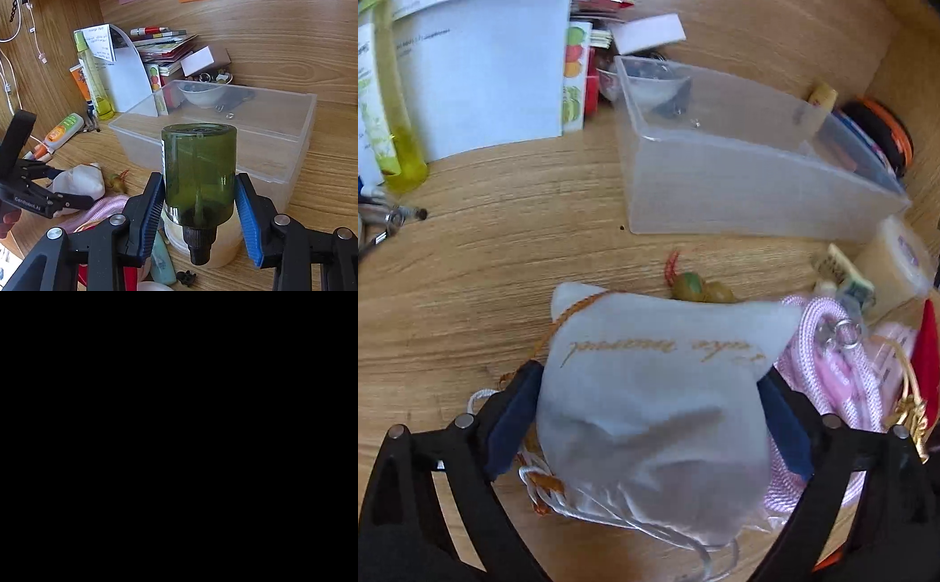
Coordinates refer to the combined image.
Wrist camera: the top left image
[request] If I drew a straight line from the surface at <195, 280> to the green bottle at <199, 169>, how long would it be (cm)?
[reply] 14.6 cm
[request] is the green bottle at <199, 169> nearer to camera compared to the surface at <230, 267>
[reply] yes
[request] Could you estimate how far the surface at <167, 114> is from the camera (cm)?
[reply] 39.7 cm
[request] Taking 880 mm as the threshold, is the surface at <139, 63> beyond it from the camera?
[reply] no
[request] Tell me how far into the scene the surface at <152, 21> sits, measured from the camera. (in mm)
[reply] 453 mm
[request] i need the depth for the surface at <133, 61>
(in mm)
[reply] 388 mm
